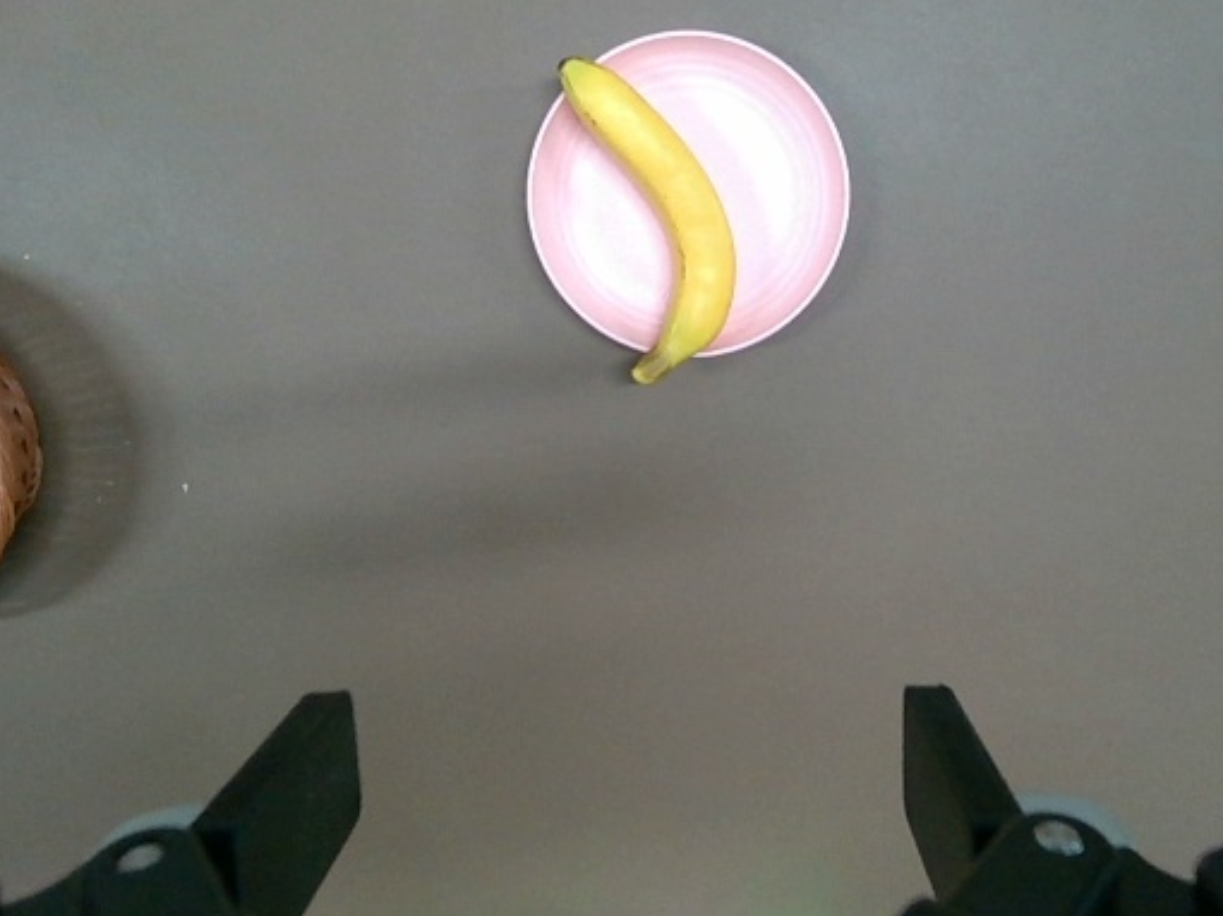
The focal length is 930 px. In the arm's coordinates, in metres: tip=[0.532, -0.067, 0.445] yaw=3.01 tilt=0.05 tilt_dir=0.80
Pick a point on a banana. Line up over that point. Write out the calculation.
Banana: pixel (667, 212)
Going straight down, the gripper lands at: (686, 361)
Error right in the image ≈ -0.010 m
Error up in the image ≈ 0.089 m
Image right, in the arm's axes = (cos(yaw), sin(yaw)) = (cos(3.01), sin(3.01)) = (-0.991, 0.131)
Image up, in the arm's axes = (-sin(yaw), cos(yaw)) = (-0.131, -0.991)
Move = error right × image right + error up × image up = -0.010 × (-0.991, 0.131) + 0.089 × (-0.131, -0.991) = (-0.002, -0.090) m
Goal = tip + move = (0.532, -0.067) + (-0.002, -0.090) = (0.530, -0.157) m
Length of the move = √((-0.002)² + (-0.090)²) = 0.090 m
Lined up before the move (within 0.02 m)? 0.090 ≥ 0.02, so no
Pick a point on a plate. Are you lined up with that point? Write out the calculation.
Plate: pixel (768, 183)
Going straight down, the gripper lands at: (686, 361)
Error right in the image ≈ 0.050 m
Error up in the image ≈ 0.107 m
Image right, in the arm's axes = (cos(yaw), sin(yaw)) = (cos(3.01), sin(3.01)) = (-0.991, 0.131)
Image up, in the arm's axes = (-sin(yaw), cos(yaw)) = (-0.131, -0.991)
Move = error right × image right + error up × image up = 0.050 × (-0.991, 0.131) + 0.107 × (-0.131, -0.991) = (-0.064, -0.099) m
Goal = tip + move = (0.532, -0.067) + (-0.064, -0.099) = (0.468, -0.166) m
Length of the move = √((-0.064)² + (-0.099)²) = 0.118 m
Lined up (within 0.02 m)? 0.118 ≥ 0.02, so no
